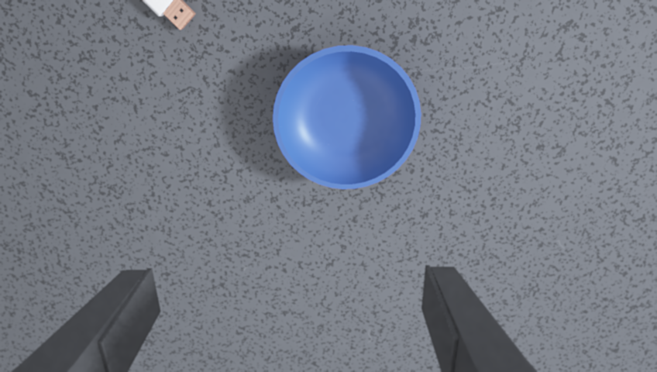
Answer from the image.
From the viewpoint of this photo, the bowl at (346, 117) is 25.7 centimeters away.
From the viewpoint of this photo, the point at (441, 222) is 29.2 centimeters away.
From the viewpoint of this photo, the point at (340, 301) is 32.2 centimeters away.
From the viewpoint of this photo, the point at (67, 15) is 23.9 centimeters away.
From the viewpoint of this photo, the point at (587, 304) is 32.0 centimeters away.
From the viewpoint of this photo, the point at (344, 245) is 30.1 centimeters away.
